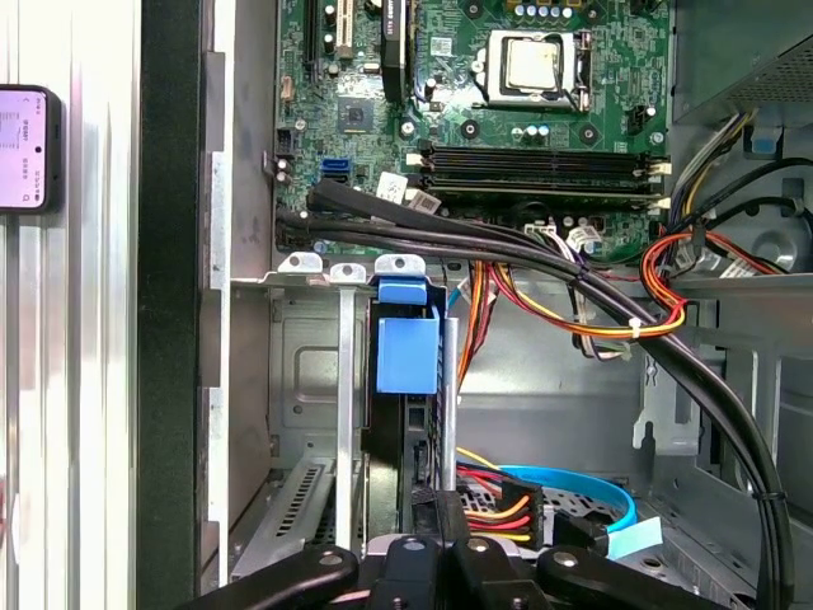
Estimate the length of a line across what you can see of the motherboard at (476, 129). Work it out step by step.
Real span: about 24.3 cm
Opposite edges: (277, 129), (666, 129)
Span in pixels = 666 - 277 = 389 px
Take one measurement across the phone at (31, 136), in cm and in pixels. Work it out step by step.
Real span: about 7.8 cm
Opposite edges: (31, 85), (31, 212)
Span in pixels = 212 - 85 = 127 px
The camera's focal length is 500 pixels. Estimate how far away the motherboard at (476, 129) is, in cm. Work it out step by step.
Distance from the camera = focal length * real span / span in pixels = 500 * 24.3 / 389 = 31.2 cm
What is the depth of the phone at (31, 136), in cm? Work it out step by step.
Distance from the camera = focal length * real span / span in pixels = 500 * 7.8 / 127 = 30.7 cm
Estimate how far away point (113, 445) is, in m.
0.329
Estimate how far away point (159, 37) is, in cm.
15.3
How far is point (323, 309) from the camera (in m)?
0.327
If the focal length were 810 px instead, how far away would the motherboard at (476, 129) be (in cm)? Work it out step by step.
Distance from the camera = focal length * real span / span in pixels = 810 * 24.3 / 389 = 50.6 cm
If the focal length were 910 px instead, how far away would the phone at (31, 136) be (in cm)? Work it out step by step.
Distance from the camera = focal length * real span / span in pixels = 910 * 7.8 / 127 = 55.9 cm
